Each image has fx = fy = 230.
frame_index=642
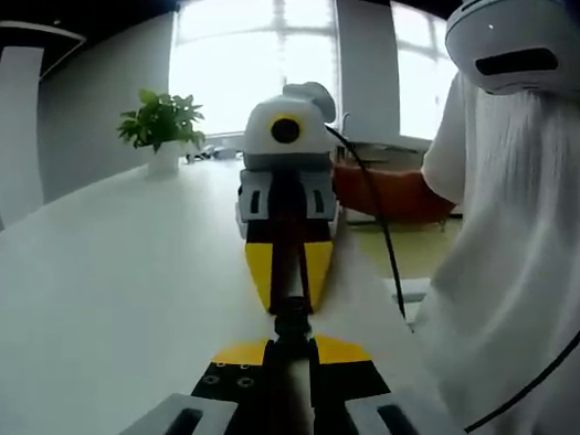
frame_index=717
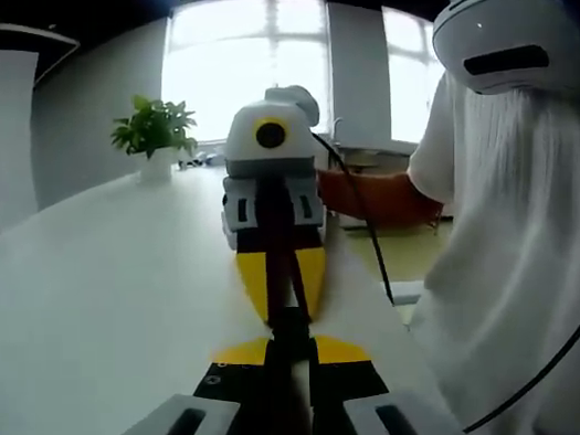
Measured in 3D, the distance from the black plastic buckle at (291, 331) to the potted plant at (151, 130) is 88 cm.
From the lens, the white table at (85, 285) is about 17 cm away.
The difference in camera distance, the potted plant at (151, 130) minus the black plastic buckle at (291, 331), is 60 cm.
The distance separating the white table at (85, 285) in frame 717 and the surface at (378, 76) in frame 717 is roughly 264 cm.
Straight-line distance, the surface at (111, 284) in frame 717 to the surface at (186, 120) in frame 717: 85 cm.
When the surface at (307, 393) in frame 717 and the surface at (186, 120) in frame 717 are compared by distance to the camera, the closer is the surface at (307, 393) in frame 717.
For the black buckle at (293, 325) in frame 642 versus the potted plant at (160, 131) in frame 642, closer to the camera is the black buckle.
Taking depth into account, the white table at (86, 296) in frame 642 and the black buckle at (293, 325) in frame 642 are 19 cm apart.
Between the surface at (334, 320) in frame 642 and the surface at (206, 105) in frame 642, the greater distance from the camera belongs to the surface at (206, 105) in frame 642.
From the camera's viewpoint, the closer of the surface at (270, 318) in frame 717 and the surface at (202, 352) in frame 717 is the surface at (202, 352) in frame 717.
